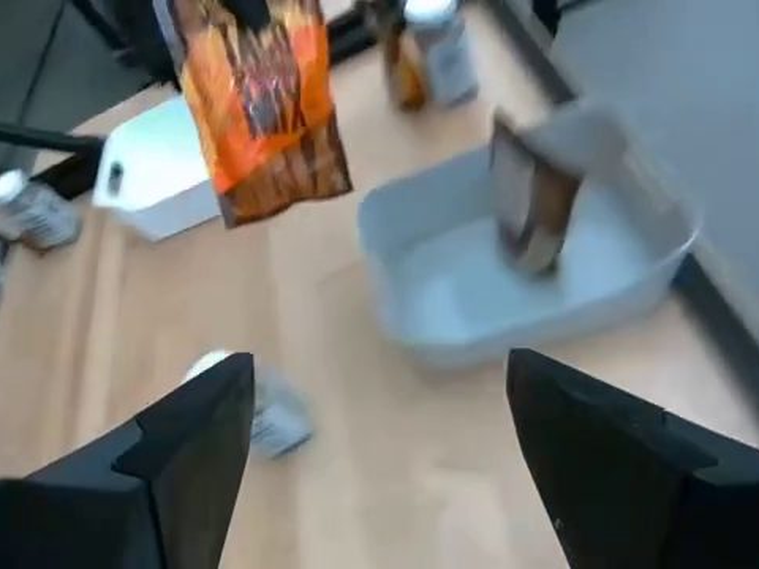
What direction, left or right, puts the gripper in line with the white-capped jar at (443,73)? right
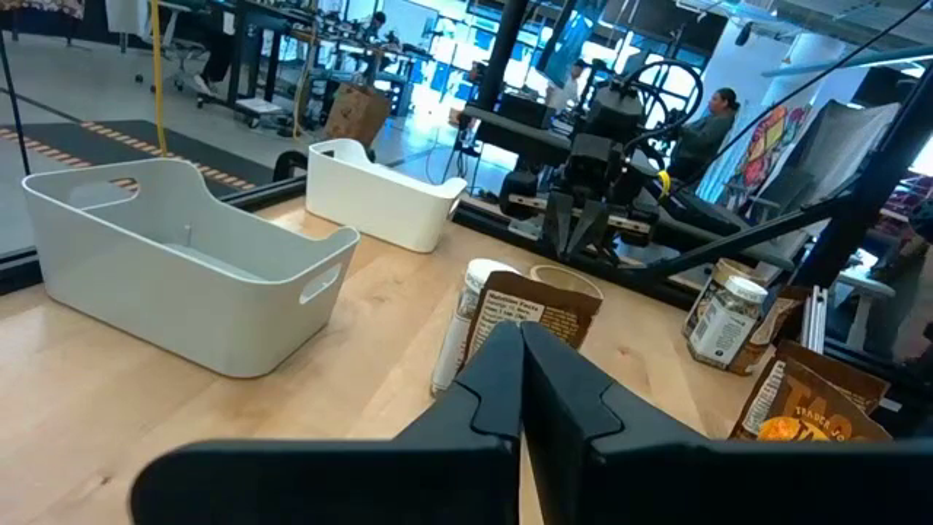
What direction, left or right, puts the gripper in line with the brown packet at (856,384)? right
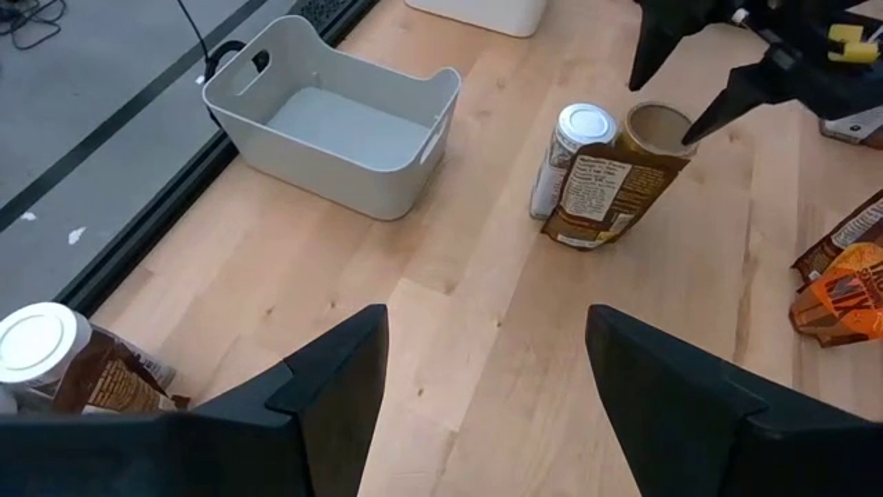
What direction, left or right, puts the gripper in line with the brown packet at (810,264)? right
